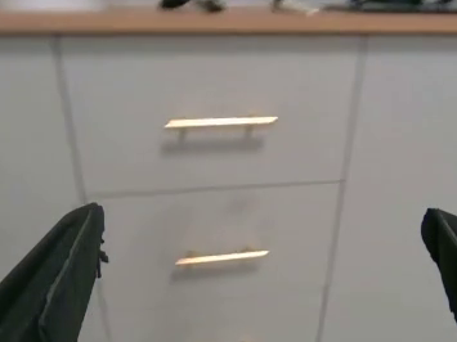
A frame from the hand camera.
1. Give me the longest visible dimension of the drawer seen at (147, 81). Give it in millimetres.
401mm.
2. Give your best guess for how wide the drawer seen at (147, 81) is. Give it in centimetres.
21.2cm.
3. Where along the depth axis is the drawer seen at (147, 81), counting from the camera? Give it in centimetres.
56.5cm.
